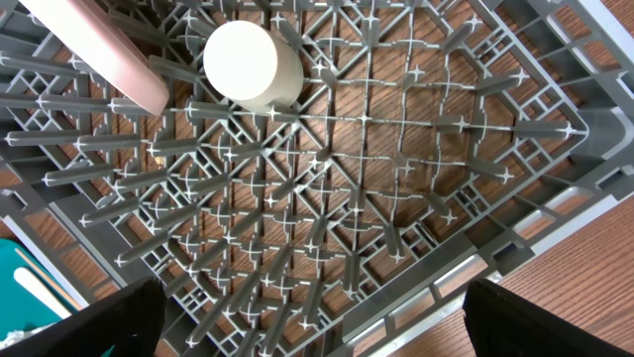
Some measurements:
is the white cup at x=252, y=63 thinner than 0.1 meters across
yes
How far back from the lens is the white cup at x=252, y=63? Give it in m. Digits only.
0.238
